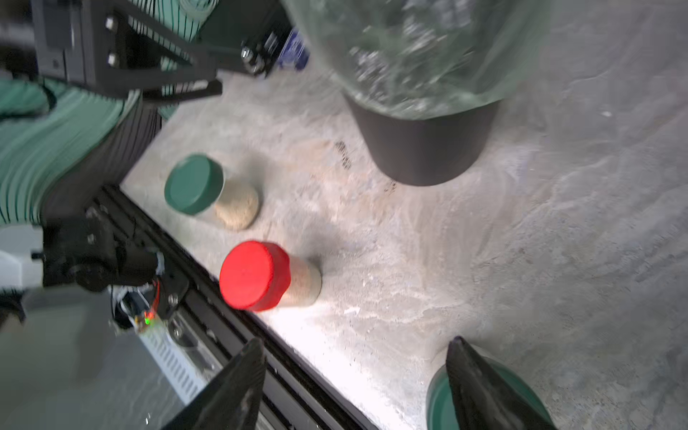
In this picture, how far from the camera is the dark green lid at (x=194, y=182)? -> 32.5cm
Do I correct left or right to get aligned with the red lid at (x=254, y=272)? -> Left
Determine if the dark green lid at (x=194, y=182) is positioned left of the end effector. -> Yes
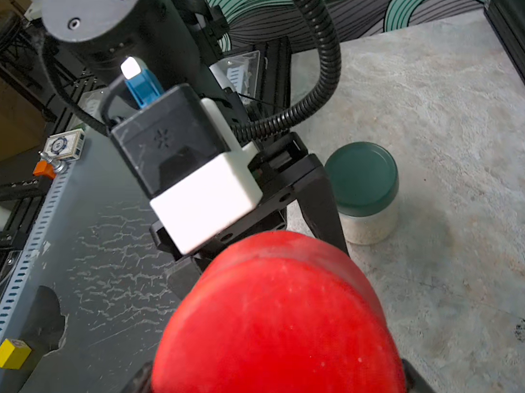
In this picture, how far from the camera is the dark green lid? -> 36.1cm
Do I correct left or right to get aligned with the dark green lid? -> Right
